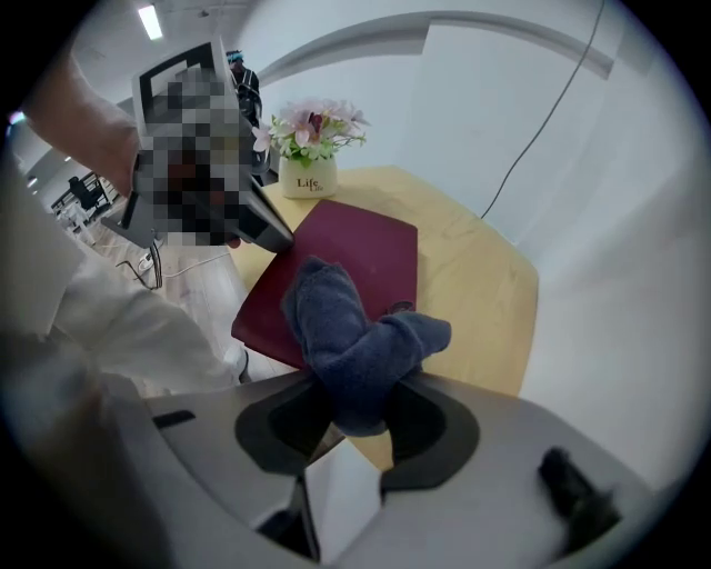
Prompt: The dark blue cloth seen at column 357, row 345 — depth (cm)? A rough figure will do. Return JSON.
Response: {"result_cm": 9}

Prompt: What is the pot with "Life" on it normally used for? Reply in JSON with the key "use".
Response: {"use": "holding flowers or plants"}

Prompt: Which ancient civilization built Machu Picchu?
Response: Machu Picchu was built by the Inca civilization in the 15th century.

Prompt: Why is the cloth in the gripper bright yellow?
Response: The cloth in the gripper isn't yellow; it's dark blue.

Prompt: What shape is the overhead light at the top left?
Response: A narrow rectangle

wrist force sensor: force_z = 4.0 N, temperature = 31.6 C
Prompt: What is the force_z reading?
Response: 4.0 N

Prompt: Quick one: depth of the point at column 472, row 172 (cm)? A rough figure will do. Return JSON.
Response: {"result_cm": 50}

